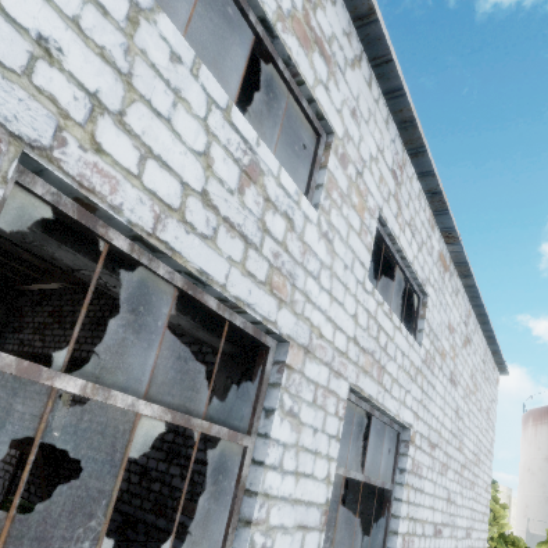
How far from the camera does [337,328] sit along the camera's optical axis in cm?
532

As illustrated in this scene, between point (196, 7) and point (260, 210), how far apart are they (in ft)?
11.8

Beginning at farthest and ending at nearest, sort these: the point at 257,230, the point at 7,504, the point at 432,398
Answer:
the point at 7,504
the point at 432,398
the point at 257,230

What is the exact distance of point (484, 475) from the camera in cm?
1432

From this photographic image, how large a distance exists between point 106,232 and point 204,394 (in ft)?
30.1

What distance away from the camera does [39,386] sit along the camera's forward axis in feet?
49.6

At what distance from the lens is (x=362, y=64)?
20.4ft

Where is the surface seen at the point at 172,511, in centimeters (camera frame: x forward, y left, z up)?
(1007, 249, -584)

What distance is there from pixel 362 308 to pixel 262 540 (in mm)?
3179

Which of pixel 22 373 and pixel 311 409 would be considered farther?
pixel 311 409

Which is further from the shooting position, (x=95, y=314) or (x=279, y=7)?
(x=95, y=314)

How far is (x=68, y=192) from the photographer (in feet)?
8.23

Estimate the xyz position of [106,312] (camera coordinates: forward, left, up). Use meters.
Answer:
(15.04, 5.95, -1.41)

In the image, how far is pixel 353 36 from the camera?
5.95m

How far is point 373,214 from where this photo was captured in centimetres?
642

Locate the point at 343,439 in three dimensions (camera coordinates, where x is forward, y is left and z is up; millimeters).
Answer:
(8993, -1400, -3435)

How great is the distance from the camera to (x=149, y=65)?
300 centimetres

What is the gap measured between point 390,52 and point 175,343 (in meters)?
9.15

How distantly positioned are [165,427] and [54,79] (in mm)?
10532

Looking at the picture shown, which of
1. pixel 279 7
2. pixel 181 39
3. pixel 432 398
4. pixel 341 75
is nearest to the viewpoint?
pixel 181 39

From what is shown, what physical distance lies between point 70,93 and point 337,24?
4.03 m

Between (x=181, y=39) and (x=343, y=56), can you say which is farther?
(x=343, y=56)

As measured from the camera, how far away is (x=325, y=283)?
508 centimetres
